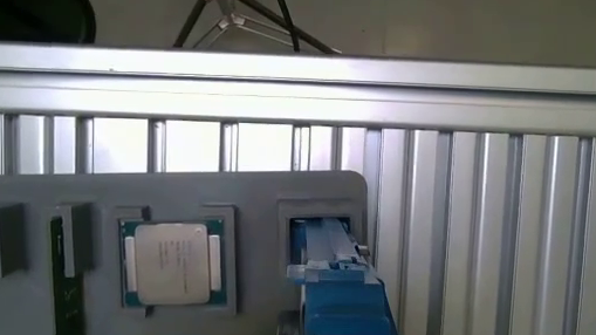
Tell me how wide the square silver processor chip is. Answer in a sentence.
The square silver processor chip measures 3.7 centimetres across.
